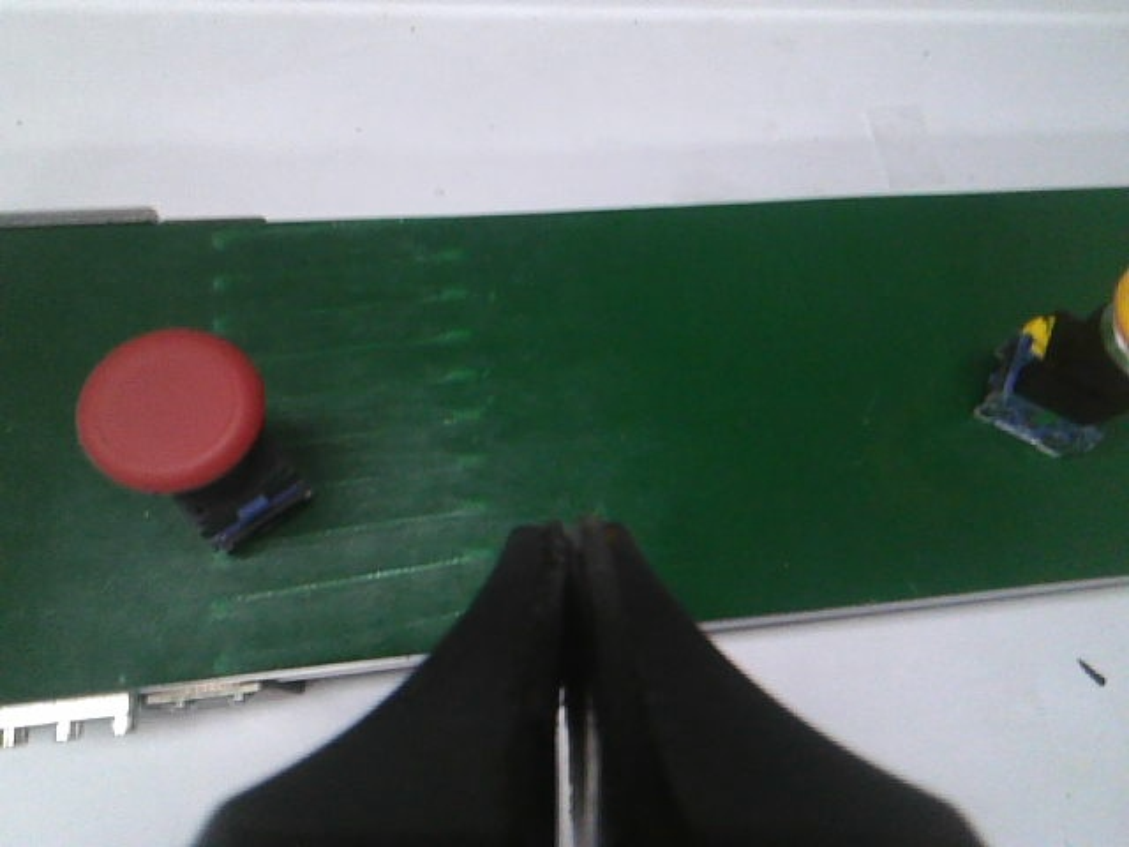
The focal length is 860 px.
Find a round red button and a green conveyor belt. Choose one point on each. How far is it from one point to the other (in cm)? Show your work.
Round red button: at (170, 415), depth ≈ 20.4 cm
Green conveyor belt: at (747, 383), depth ≈ 29.3 cm
Gap across the image ≈ 15.4 cm
Depth gap = 29.3 − 20.4 = 8.9 cm
Total distance = √(gap across the image² + depth gap²) = √(15.4² + 8.9²) = 17.8 cm
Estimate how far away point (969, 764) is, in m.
0.326
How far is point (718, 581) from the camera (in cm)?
26.7
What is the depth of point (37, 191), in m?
0.355
